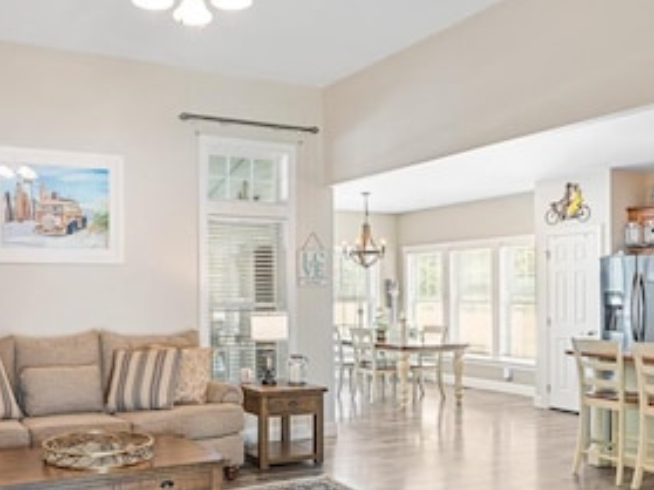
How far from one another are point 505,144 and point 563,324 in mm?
3881

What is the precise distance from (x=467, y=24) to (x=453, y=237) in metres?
5.63

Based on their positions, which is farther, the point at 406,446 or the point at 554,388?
the point at 554,388

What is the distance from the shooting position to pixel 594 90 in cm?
425

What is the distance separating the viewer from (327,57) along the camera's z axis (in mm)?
5669

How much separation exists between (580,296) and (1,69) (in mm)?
6207

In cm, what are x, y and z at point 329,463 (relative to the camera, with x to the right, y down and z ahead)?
(-1, 167, 536)

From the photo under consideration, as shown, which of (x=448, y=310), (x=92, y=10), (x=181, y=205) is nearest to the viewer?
(x=92, y=10)

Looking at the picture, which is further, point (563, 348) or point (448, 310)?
point (448, 310)

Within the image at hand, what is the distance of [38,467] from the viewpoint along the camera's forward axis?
333cm

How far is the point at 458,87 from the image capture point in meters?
5.14

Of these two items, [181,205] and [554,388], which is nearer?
[181,205]

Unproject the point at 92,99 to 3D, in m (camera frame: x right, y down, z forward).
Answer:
(-1.83, -1.12, 5.27)

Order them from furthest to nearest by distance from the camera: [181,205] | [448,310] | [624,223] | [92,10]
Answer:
[448,310]
[624,223]
[181,205]
[92,10]

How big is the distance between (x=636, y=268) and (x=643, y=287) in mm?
187

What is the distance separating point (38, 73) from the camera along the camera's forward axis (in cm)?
505

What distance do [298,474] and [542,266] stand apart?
14.7ft

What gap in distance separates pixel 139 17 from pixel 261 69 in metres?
1.39

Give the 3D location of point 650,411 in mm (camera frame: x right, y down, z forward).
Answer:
(2108, 1121, 5029)

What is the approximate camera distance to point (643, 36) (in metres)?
4.01

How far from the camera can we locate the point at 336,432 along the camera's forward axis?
20.8ft

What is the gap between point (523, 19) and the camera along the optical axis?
15.2 ft

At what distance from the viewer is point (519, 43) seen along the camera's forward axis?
467cm
